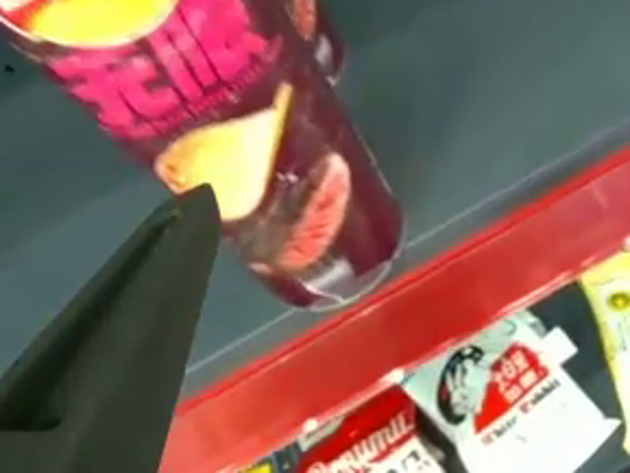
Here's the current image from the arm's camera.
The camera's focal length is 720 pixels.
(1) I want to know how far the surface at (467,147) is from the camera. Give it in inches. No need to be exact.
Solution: 12in.
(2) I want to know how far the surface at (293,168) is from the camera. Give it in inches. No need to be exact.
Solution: 9in.
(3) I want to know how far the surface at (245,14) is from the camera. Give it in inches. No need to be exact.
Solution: 8in.
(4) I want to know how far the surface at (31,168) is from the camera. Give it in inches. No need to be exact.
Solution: 17in.
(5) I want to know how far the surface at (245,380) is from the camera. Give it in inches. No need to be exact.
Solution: 11in.
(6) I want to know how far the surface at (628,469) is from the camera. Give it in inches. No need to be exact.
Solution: 23in.
